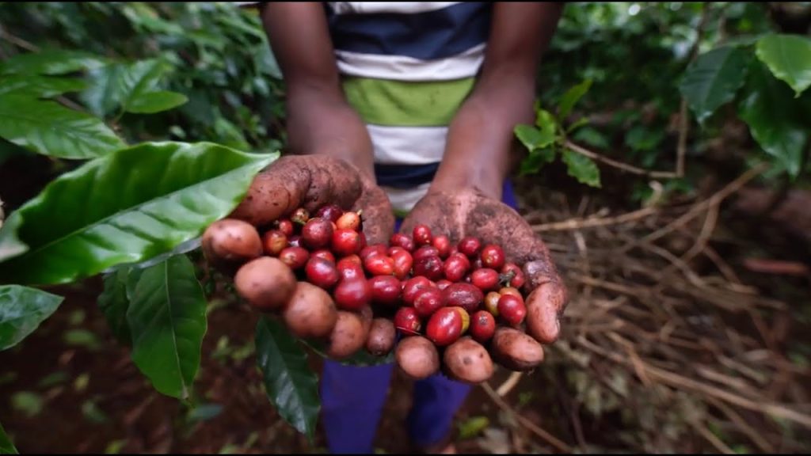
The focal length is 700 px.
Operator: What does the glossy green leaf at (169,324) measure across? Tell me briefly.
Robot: Looks like 2.0 inches.
